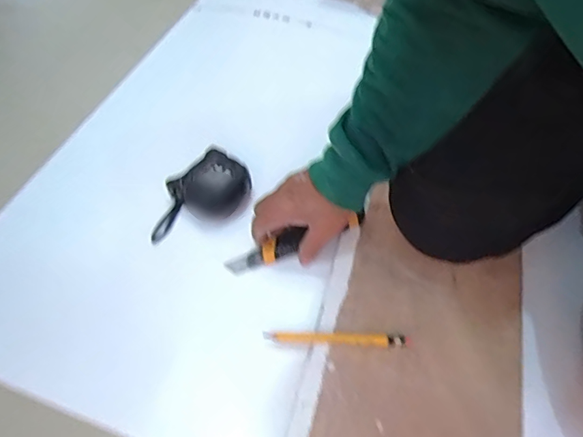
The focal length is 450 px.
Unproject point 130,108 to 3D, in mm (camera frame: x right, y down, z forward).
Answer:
(-252, -172, 708)

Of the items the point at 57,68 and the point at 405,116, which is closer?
the point at 405,116

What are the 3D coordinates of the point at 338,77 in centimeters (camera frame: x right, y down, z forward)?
(8.8, -26.3, 84.5)

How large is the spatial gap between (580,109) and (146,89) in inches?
23.79

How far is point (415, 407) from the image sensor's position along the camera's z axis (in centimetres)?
42.6

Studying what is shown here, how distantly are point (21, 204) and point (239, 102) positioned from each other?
37.6cm

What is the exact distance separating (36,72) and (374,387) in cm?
119.9

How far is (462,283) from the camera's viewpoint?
1.637ft

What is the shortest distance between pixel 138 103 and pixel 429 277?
511mm

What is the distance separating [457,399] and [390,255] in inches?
6.47

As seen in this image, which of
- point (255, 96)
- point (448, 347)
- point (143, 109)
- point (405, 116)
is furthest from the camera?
point (255, 96)

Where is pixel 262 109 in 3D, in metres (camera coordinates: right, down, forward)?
(-0.052, -0.193, 0.806)

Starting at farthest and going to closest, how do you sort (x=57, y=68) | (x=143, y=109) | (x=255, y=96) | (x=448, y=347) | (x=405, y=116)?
(x=57, y=68) > (x=255, y=96) > (x=143, y=109) > (x=448, y=347) > (x=405, y=116)

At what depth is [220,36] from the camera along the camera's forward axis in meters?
0.808

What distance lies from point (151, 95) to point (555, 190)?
0.591 m

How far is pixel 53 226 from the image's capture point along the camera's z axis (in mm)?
619

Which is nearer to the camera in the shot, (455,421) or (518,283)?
(455,421)

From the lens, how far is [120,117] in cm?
69.4

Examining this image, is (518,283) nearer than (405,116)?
No

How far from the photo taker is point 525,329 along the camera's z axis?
0.473m

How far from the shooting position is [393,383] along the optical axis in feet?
1.437

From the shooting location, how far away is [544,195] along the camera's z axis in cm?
42.3

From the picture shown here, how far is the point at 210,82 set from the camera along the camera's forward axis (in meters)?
0.773
